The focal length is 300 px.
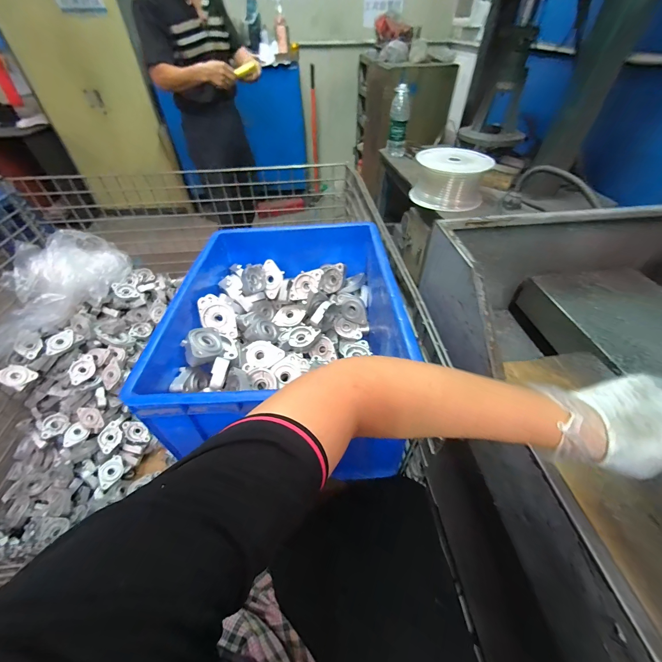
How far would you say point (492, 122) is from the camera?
1.425 m

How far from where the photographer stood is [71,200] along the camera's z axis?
1.113 metres

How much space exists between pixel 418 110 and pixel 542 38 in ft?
2.394

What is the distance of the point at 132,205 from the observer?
112.9cm

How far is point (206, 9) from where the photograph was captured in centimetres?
136.9

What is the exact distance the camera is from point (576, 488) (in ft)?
1.101

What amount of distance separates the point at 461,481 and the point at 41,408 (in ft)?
4.535

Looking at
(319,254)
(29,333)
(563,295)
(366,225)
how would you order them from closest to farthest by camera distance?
(563,295), (366,225), (319,254), (29,333)

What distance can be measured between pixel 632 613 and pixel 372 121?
2.697 meters

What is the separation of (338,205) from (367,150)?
5.458 feet

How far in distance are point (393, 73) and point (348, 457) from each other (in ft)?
6.785

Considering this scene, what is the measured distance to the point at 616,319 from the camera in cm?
55.7

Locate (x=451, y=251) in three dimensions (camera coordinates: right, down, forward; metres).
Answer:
(0.206, -0.136, 0.512)

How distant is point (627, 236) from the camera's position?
2.121 ft

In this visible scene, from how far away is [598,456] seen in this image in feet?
0.874

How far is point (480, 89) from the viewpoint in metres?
1.528

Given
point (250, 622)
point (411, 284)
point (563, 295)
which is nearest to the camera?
point (250, 622)

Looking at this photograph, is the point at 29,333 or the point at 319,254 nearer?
the point at 319,254

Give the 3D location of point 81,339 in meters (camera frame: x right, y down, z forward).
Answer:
(-0.863, 0.028, 1.052)

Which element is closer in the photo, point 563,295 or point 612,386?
point 612,386

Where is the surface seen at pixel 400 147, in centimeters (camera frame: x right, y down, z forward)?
(40.5, -105.4, 172.4)

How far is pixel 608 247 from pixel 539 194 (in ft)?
2.786

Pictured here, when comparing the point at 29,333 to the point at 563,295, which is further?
the point at 29,333
